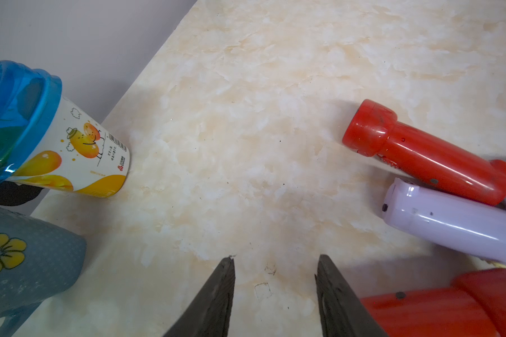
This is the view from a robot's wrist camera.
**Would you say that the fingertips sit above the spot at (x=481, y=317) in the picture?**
Yes.

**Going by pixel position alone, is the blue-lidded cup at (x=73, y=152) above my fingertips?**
Yes.

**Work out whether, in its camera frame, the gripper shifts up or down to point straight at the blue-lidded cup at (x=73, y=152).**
Direction: up.

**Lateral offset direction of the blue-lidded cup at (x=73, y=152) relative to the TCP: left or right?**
I'd say left.

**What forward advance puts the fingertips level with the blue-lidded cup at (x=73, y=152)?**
Close to 8.9 cm.

